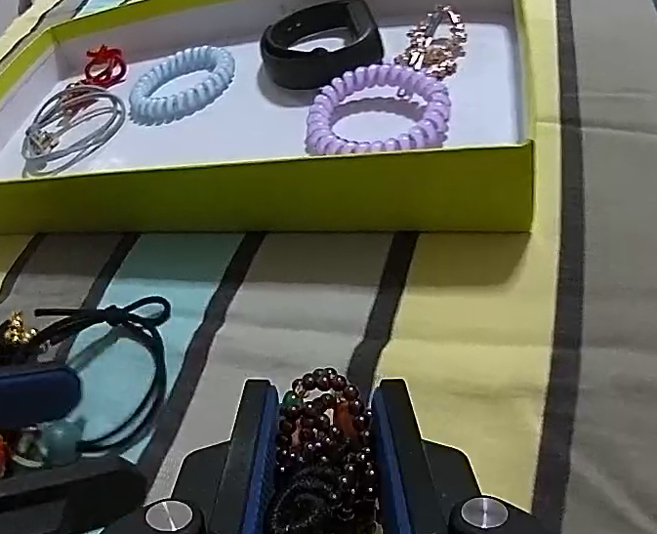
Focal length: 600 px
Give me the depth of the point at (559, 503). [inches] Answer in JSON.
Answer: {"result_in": 4.8}
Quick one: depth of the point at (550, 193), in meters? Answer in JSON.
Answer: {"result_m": 0.184}
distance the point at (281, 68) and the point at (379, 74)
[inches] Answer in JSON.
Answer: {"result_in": 1.8}
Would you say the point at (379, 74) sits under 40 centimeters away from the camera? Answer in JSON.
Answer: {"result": true}
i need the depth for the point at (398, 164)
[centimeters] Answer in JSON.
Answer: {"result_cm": 16.5}
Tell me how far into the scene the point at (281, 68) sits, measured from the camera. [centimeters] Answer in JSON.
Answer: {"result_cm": 24.7}
